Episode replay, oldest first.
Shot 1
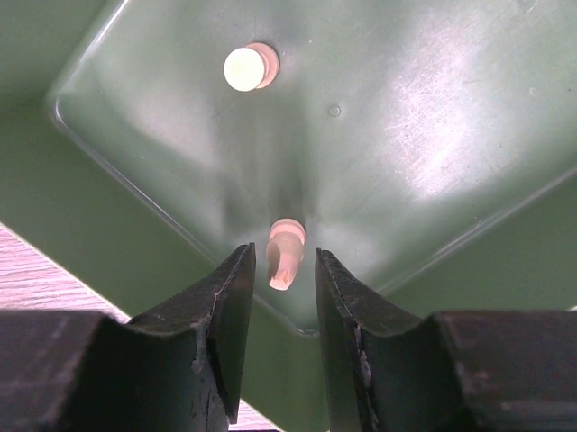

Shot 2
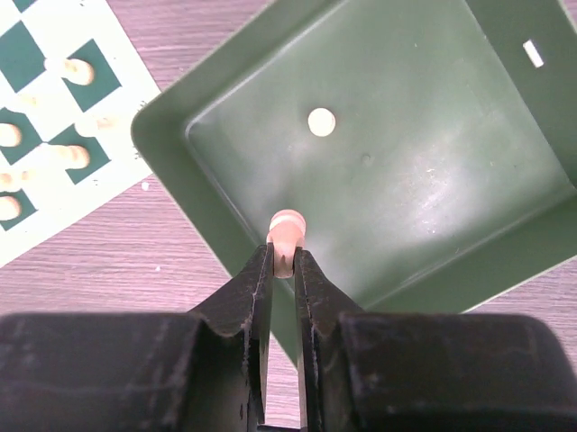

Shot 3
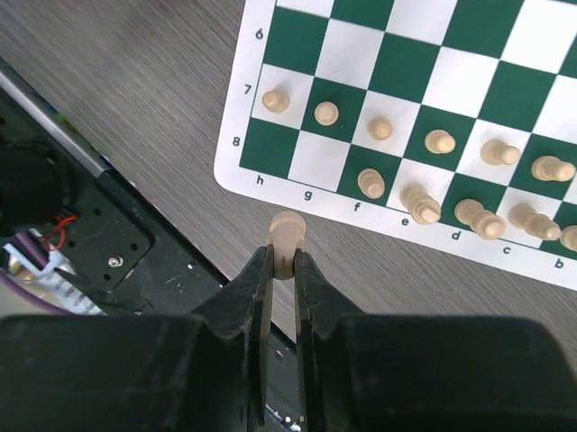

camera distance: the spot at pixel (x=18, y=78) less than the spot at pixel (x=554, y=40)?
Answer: No
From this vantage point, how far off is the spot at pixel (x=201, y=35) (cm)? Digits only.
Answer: 24
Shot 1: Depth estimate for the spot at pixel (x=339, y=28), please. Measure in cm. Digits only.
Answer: 13
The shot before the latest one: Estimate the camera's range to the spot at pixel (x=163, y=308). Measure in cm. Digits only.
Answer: 27
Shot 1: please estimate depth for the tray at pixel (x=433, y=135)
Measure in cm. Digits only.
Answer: 15
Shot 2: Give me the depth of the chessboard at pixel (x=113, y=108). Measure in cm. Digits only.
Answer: 24
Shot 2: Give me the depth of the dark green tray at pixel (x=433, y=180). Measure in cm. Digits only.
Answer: 22
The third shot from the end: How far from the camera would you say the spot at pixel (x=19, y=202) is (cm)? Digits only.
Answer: 12
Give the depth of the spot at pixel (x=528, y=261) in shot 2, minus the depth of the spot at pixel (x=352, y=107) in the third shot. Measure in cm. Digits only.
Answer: -6
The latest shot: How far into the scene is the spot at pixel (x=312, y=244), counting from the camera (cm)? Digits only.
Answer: 27
